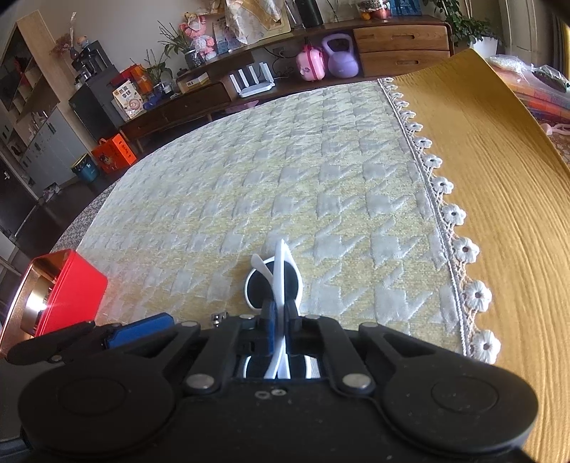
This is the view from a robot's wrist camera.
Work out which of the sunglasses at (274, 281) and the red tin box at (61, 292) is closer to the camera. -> the sunglasses
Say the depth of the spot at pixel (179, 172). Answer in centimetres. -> 37.3 centimetres
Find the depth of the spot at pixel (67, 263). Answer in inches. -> 8.7 inches
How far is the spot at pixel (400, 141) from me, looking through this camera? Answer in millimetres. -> 248 millimetres
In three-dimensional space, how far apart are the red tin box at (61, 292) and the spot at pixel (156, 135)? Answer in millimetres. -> 2348 millimetres
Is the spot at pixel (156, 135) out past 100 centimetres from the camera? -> yes
